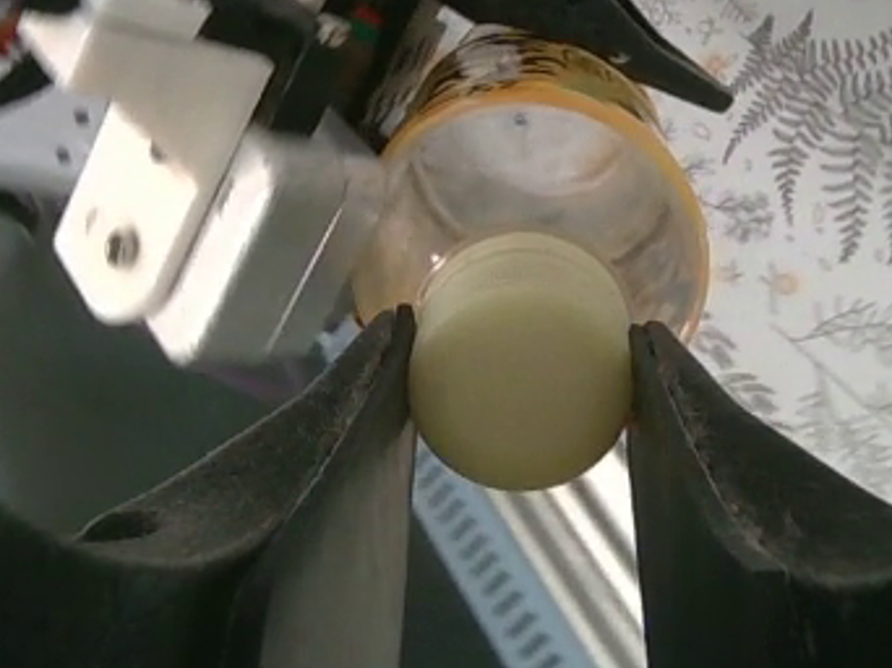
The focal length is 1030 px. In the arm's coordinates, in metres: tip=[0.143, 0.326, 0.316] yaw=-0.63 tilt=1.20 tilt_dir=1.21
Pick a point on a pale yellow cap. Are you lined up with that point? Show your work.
Pale yellow cap: at (520, 364)
Going straight down, the gripper lands at: (525, 333)
Gap right in the picture ≈ 0.009 m
Gap up in the picture ≈ -0.007 m
Picture right, in the arm's axes = (cos(yaw), sin(yaw)) = (cos(-0.63), sin(-0.63)) = (0.808, -0.589)
Picture up, in the arm's axes = (-sin(yaw), cos(yaw)) = (0.589, 0.808)
Move = gap right × picture right + gap up × picture up = 0.009 × (0.808, -0.589) + (-0.007) × (0.589, 0.808) = (0.003, -0.011) m
New position = tip + move = (0.143, 0.326) + (0.003, -0.011) = (0.146, 0.315) m
Distance to move = √(0.003² + (-0.011)²) = 0.011 m
Lined up (within 0.02 m)? 0.011 < 0.02, so yes
